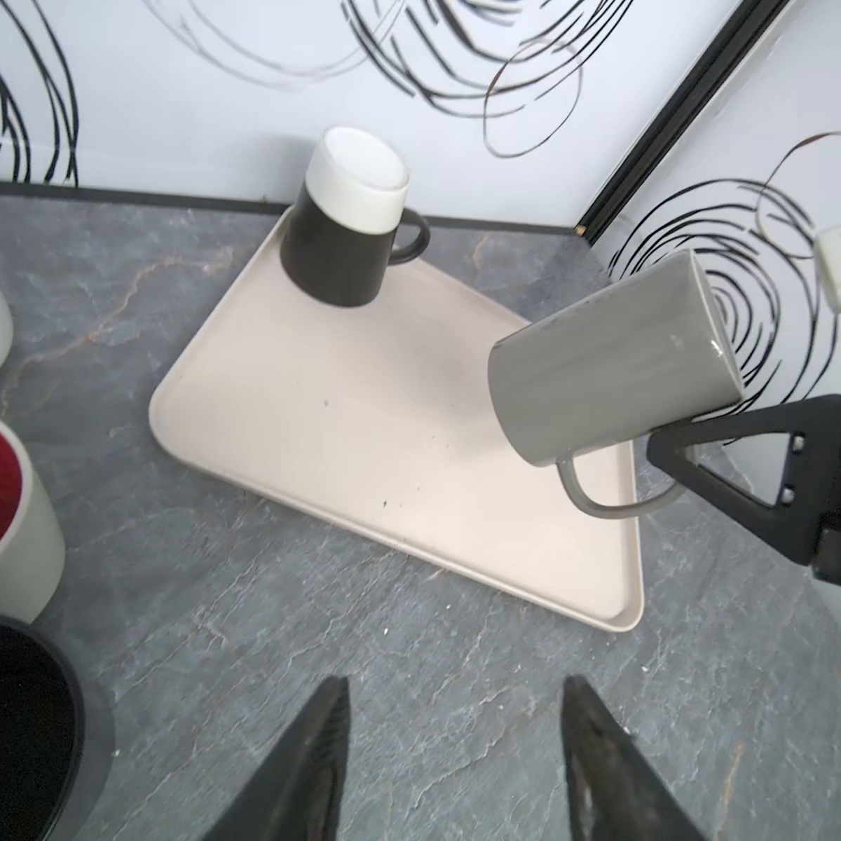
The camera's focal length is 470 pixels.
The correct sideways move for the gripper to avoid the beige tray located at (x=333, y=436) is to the right.
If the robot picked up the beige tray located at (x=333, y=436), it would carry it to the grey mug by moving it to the right in the frame.
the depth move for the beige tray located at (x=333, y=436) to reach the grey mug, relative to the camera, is closer
